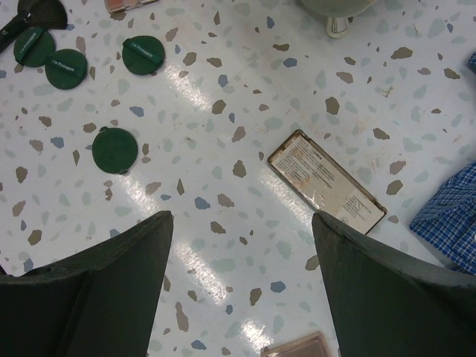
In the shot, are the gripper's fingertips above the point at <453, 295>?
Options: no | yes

yes

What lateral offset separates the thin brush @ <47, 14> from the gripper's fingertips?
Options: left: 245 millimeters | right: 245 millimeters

left: 245 millimeters

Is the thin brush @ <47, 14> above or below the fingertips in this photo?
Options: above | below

above

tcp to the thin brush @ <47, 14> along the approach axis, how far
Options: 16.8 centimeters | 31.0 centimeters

31.0 centimeters

